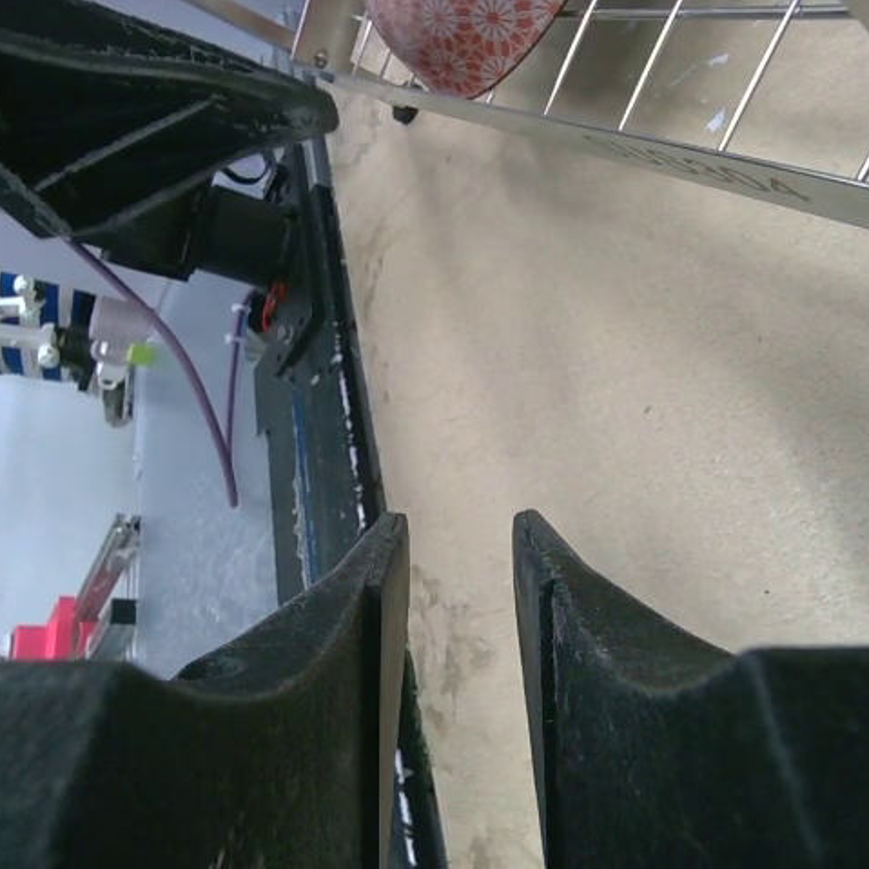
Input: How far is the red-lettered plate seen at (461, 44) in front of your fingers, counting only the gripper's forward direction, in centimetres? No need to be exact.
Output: 18 cm.
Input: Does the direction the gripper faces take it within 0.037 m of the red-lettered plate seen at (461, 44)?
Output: Yes.
